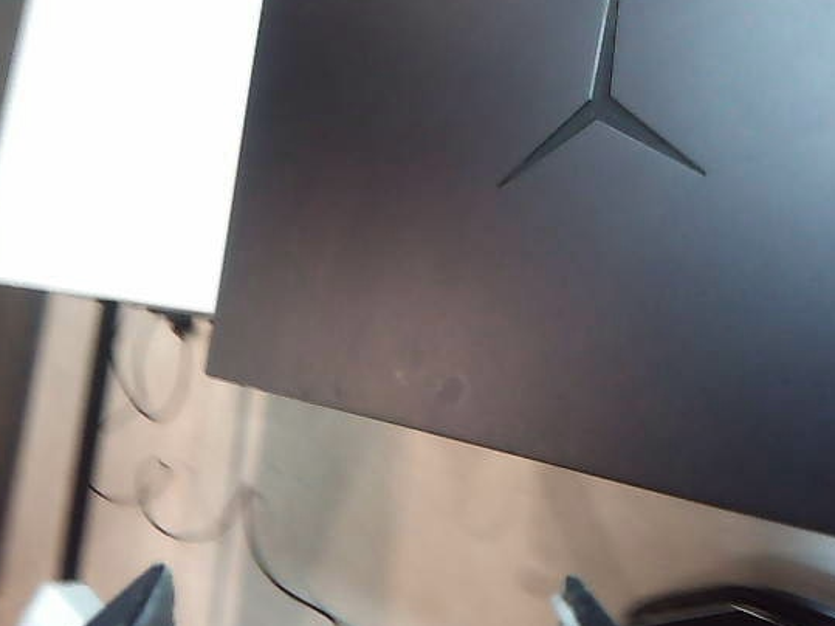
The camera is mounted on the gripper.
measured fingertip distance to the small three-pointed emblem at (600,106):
14 centimetres
